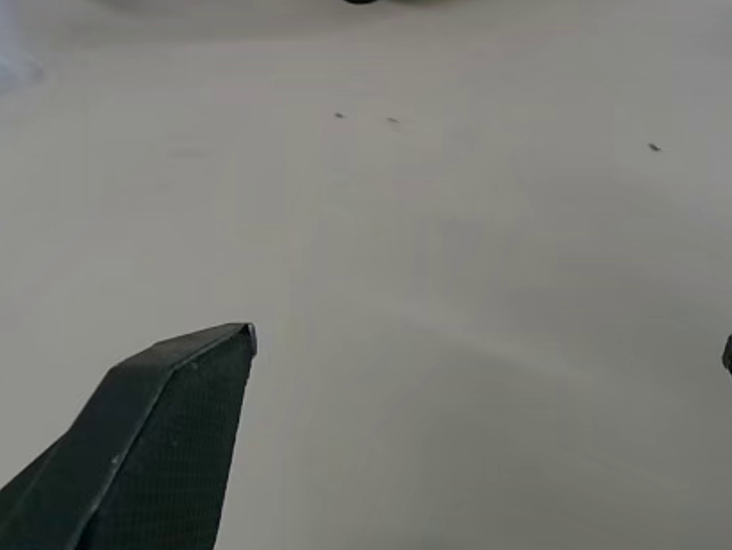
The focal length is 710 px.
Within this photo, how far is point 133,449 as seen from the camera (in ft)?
0.215

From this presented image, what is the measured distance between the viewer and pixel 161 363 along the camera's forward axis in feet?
0.254

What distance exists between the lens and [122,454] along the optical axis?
2.55 inches

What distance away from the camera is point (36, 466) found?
0.216 feet

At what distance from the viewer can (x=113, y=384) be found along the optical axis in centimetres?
7.4

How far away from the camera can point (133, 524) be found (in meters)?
0.065

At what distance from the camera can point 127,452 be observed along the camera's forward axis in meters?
0.065

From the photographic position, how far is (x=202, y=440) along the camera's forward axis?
0.081 meters
